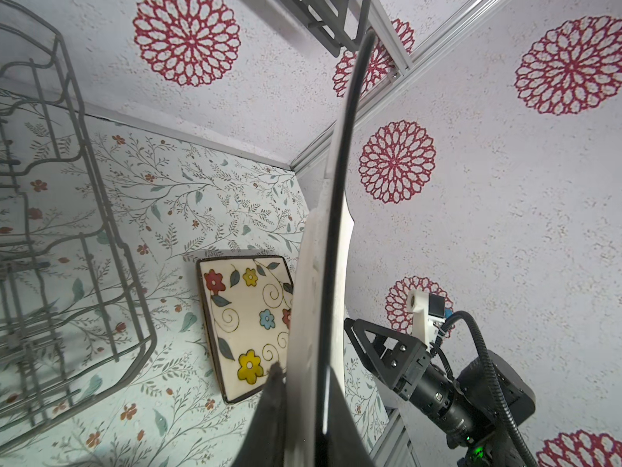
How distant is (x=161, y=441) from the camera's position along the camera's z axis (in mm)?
321

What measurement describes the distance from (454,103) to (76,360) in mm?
826

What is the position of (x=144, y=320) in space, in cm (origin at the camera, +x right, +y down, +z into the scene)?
(-23.5, 11.3, 36.1)

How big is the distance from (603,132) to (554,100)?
0.098 metres

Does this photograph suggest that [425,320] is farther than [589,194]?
No

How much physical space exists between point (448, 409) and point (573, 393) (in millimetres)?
374

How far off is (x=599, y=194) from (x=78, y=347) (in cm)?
85.8

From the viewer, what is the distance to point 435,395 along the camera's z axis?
362 mm

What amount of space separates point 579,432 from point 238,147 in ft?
3.067

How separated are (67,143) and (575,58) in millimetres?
906

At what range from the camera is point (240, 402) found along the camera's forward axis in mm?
416

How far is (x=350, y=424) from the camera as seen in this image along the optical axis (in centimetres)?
6.6

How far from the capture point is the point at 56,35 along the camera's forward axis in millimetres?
342

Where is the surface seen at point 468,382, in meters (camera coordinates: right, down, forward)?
(0.207, 0.183, 0.350)

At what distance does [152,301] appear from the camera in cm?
38.0

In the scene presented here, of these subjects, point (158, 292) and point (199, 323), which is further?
point (199, 323)

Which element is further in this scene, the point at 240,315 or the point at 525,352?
the point at 525,352

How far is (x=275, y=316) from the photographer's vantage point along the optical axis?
0.515 meters

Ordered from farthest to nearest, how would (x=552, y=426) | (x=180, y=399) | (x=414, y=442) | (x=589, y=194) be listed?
(x=414, y=442)
(x=552, y=426)
(x=589, y=194)
(x=180, y=399)

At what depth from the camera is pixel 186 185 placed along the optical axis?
1.673 ft

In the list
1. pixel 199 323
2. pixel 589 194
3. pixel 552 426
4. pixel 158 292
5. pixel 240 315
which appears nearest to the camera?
pixel 158 292

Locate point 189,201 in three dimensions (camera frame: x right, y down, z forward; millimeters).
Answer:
(-237, -58, 500)

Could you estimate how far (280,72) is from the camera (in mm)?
566
